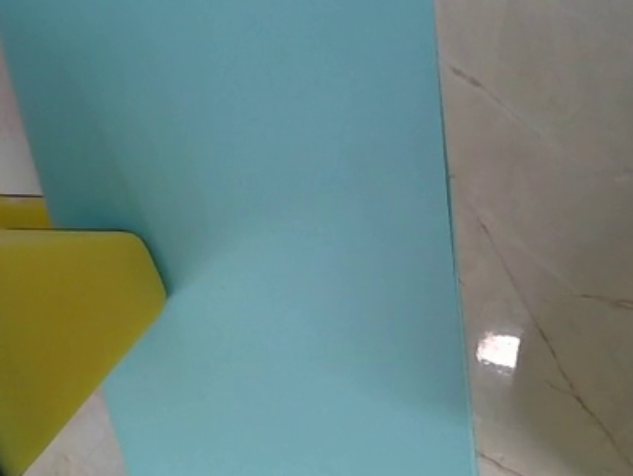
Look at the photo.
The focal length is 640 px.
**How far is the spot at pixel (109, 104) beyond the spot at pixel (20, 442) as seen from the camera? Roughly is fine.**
1 inch.

